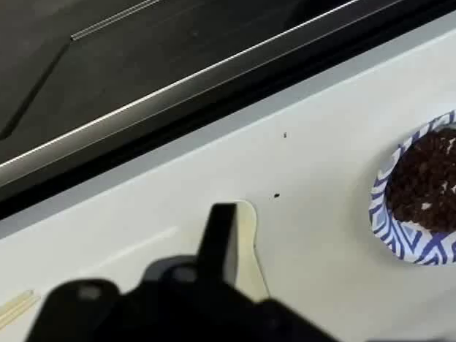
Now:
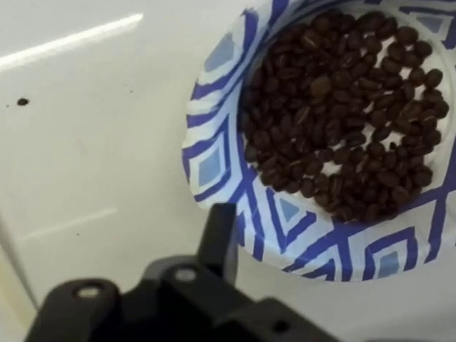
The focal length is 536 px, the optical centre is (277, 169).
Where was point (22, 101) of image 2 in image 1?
[276, 195]
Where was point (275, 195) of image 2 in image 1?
[401, 224]
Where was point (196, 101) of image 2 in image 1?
[376, 187]
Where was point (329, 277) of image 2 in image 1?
[436, 263]
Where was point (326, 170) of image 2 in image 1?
[423, 207]
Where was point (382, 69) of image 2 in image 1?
[450, 153]
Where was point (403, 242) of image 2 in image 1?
out of view
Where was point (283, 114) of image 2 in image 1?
[405, 183]
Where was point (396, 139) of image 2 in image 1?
out of view
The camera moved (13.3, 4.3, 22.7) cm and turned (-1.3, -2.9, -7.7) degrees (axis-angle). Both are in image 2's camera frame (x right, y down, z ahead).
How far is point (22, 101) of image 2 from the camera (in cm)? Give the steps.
Same point in image 1: (276, 195)
Lens distortion: small
With the camera's turn undone = (276, 195) rotated by (1.3, 2.9, 7.7) degrees = (300, 184)
Shift in x = 300 − 22 = 278 px
Pixels from centre = 300 − 277 = 23 px
Depth = (focal length × move right − pixels from centre × move ahead) ÷ shift = (536 × 13.3 − 23 × 22.7) ÷ 278 = (7128.8 − 522.1) ÷ 278 = 6606.7 ÷ 278 = 23.8 cm
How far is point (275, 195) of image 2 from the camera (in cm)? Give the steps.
Same point in image 1: (401, 224)
Lens distortion: small
With the camera's turn undone = (401, 224) rotated by (1.3, 2.9, 7.7) degrees = (422, 230)
Shift in x = 422 − 275 = 147 px
Pixels from centre = 422 − 277 = 145 px
Depth = (focal length × move right − pixels from centre × move ahead) ÷ shift = (536 × 13.3 − 145 × 22.7) ÷ 147 = (7128.8 − 3291.5) ÷ 147 = 3837.3 ÷ 147 = 26.1 cm
